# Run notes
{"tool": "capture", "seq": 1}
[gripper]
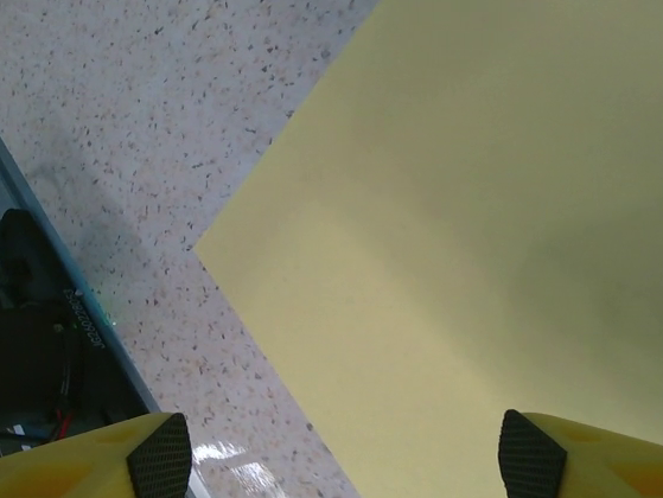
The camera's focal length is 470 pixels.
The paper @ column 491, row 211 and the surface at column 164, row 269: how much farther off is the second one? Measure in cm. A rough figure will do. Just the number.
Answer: 8
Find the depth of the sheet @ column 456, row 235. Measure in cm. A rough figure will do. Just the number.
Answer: 16
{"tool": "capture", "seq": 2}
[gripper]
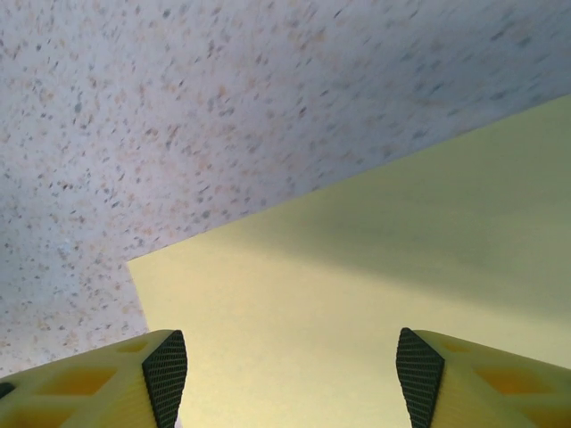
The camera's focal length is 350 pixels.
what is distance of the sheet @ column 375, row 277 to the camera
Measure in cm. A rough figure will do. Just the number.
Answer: 13
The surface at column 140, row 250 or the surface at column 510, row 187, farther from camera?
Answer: surface at column 140, row 250
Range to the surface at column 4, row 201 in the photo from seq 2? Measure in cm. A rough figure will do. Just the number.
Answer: 19
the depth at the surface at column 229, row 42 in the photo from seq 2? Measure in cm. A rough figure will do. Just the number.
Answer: 14
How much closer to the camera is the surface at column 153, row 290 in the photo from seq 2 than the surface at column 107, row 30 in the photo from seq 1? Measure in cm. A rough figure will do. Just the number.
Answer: 10
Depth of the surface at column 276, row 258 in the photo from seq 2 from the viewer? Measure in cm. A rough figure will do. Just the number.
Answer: 14
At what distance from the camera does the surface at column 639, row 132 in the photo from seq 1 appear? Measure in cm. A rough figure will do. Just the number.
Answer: 13
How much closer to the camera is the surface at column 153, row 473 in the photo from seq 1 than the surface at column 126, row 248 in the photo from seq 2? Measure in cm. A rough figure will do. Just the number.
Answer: 9
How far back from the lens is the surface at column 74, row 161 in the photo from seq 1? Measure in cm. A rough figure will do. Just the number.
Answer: 28
